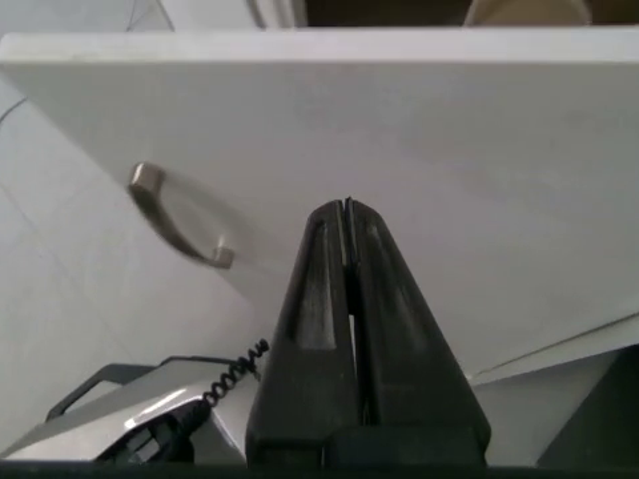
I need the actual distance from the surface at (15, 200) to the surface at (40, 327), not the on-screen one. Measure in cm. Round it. 37 cm
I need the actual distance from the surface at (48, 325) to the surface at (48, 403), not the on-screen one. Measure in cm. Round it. 17 cm
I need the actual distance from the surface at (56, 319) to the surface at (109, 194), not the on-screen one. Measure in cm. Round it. 32 cm
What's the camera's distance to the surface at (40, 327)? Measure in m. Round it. 0.98 m
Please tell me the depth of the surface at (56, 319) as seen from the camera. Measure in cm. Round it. 98 cm
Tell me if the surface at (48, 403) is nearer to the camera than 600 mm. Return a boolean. false
